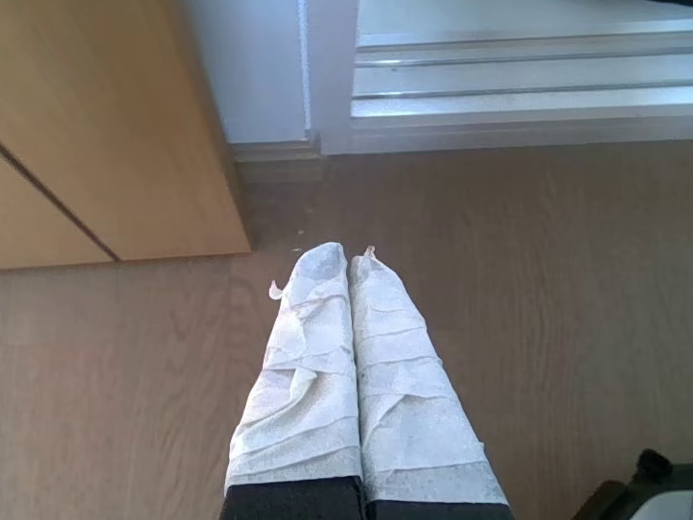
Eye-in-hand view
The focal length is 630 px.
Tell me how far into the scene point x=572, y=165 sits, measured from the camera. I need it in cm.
Point x=572, y=165 sits about 82.1cm away.

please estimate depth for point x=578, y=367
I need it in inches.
Estimated at 29.3in.

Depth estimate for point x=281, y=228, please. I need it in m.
0.771m.

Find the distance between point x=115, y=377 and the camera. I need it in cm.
I'd estimate 69.8cm.

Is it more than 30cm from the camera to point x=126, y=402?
yes

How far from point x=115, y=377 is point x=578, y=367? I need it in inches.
~21.1in

